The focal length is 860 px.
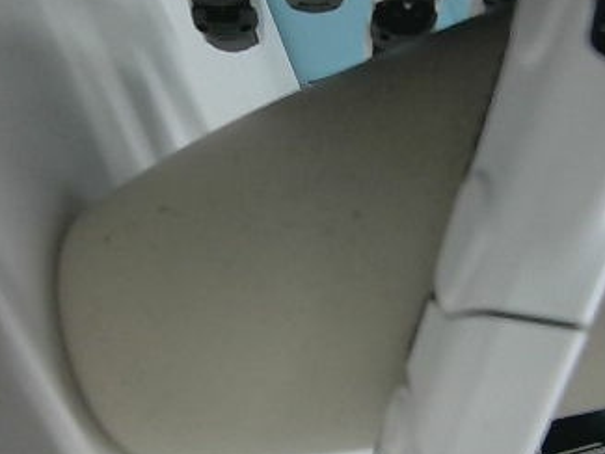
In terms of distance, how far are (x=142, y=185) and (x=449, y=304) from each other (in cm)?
6.7

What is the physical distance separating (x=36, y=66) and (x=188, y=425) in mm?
86

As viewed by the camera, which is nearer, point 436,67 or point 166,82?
point 436,67

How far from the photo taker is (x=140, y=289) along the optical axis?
14.2 cm

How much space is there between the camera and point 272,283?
12.8cm

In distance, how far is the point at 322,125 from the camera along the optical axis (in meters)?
0.13

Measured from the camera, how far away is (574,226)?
8.7 cm

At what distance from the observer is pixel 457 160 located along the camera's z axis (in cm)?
11.8

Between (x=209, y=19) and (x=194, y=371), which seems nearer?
(x=194, y=371)

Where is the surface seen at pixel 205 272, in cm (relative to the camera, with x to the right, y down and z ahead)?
(-1.5, 0.7, 13.3)

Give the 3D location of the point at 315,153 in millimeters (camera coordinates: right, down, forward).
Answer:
(2, -11, 127)

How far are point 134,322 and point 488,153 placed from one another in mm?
76

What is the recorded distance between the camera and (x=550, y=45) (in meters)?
0.08

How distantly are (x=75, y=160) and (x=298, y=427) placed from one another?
0.276 ft

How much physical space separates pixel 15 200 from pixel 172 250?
0.04 metres

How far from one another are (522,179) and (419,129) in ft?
0.12

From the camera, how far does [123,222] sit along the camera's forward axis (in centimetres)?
14.3

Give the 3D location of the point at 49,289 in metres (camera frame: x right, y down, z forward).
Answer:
(-0.047, 0.012, 0.162)

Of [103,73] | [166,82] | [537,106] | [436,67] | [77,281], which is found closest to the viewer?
[537,106]

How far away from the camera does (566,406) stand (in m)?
0.13

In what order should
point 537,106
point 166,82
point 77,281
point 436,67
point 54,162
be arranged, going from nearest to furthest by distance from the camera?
point 537,106
point 436,67
point 77,281
point 54,162
point 166,82

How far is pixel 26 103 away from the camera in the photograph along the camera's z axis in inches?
6.93

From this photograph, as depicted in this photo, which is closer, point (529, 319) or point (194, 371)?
point (529, 319)
